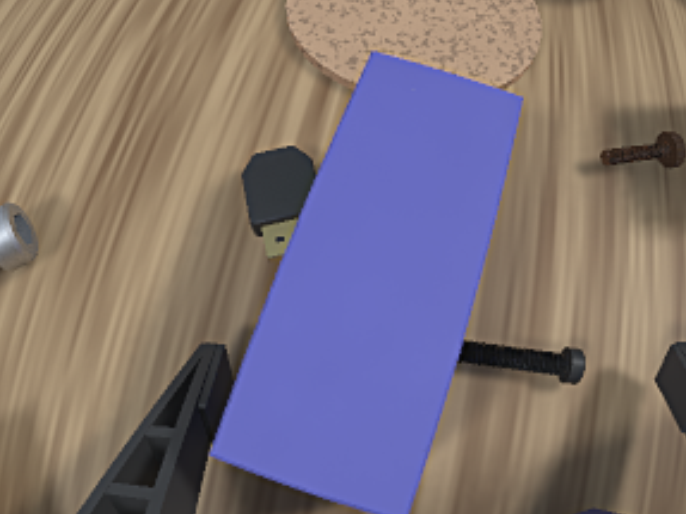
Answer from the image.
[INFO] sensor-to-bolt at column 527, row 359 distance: 12 cm
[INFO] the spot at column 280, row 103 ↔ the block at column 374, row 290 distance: 9 cm
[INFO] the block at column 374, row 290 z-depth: 8 cm
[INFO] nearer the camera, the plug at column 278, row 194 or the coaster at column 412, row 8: The plug
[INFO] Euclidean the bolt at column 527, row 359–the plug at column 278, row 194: 7 cm
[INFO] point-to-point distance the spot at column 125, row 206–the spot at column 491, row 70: 12 cm
